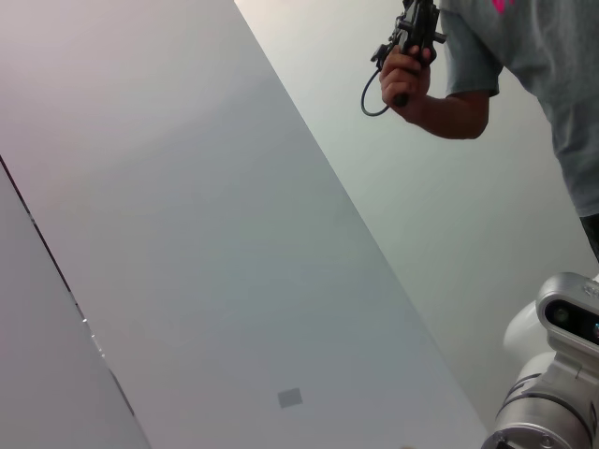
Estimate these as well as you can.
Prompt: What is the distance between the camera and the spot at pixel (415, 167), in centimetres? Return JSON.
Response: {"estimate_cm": 185.2}

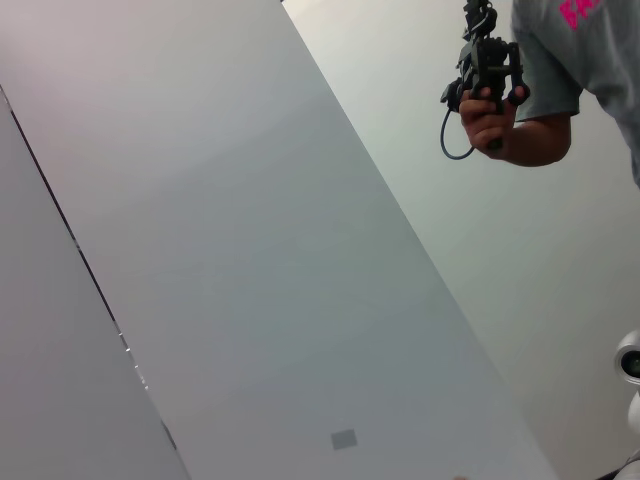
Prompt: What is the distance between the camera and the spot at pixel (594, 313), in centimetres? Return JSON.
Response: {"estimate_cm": 174.9}

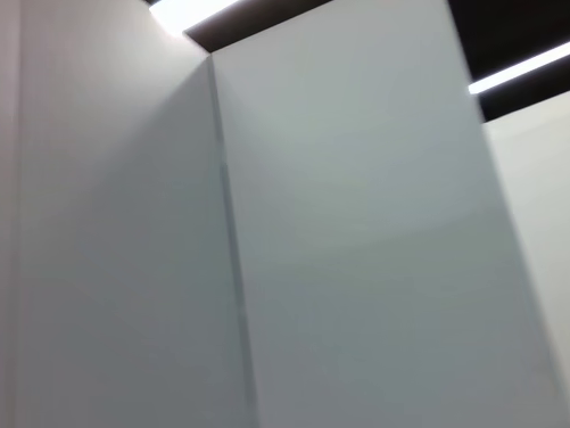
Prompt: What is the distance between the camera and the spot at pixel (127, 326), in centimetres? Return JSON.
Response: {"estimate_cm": 98.9}

